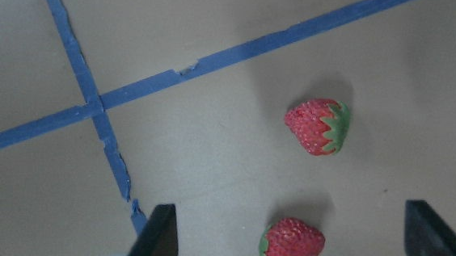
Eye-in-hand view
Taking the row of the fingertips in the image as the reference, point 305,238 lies below it.
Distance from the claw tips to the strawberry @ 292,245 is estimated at 63 mm.
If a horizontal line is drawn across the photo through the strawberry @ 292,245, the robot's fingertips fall above it.
